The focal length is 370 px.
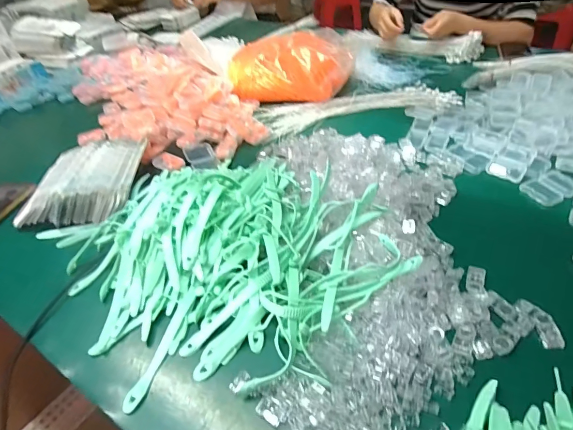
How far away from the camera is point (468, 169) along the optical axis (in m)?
0.63

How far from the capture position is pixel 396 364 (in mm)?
380

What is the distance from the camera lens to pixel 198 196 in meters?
0.50

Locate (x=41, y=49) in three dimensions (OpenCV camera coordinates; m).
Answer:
(-0.716, -0.486, 1.111)

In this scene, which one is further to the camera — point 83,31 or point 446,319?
point 83,31

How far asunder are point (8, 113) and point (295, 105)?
768 millimetres

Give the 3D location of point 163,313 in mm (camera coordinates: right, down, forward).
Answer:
(-153, 123, 469)

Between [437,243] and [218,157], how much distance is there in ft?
1.39

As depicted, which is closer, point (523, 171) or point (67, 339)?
point (67, 339)

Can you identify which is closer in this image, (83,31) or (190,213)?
(190,213)

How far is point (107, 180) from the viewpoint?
602 millimetres

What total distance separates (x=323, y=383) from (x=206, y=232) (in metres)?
0.23

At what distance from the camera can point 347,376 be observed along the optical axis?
0.38 metres

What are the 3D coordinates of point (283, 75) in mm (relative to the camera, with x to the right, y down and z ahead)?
(-5, -317, 840)

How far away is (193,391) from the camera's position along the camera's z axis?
397 mm

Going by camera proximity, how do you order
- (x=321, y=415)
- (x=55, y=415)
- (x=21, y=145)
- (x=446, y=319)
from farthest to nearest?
(x=21, y=145)
(x=55, y=415)
(x=446, y=319)
(x=321, y=415)

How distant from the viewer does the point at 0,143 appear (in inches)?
40.58

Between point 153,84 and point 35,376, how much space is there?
0.76 metres

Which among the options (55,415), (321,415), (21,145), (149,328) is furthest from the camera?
(21,145)

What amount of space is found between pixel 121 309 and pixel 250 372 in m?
0.20

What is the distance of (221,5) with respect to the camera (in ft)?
4.80

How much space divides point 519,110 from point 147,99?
0.77m

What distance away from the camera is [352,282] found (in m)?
0.46
